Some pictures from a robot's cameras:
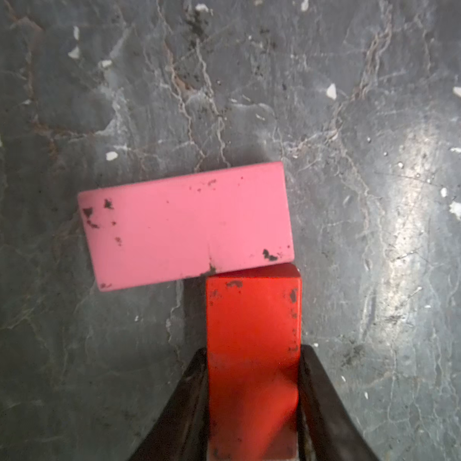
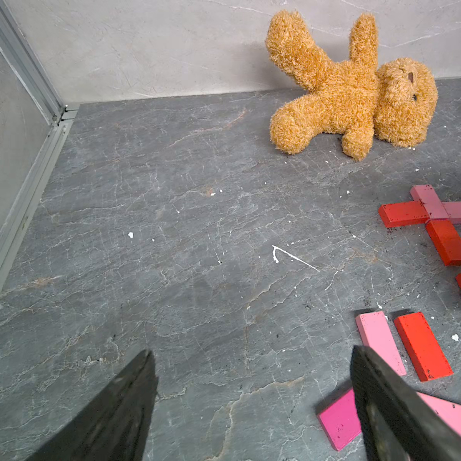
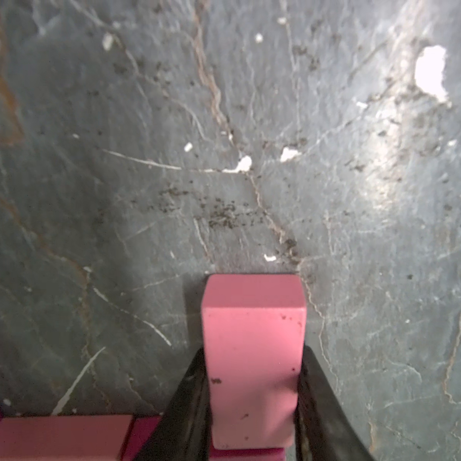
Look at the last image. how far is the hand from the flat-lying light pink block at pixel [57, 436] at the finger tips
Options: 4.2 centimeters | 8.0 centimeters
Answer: 8.0 centimeters
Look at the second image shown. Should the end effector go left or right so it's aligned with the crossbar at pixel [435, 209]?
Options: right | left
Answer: right
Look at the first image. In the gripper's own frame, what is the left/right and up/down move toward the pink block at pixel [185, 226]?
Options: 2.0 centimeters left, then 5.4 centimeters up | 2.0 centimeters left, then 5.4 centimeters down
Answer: 2.0 centimeters left, then 5.4 centimeters up
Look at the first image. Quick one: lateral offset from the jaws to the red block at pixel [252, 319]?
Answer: 0.1 centimeters left.
